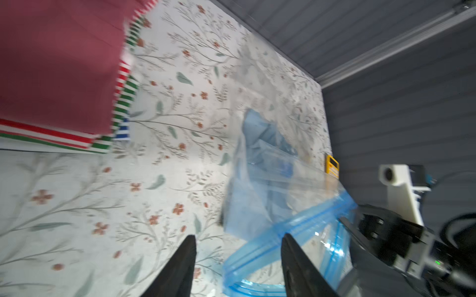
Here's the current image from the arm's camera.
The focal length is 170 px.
**How far is the pink garment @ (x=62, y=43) from my fingertips? No need to be exact. Tell me briefly.**
I'd put it at 24 cm.

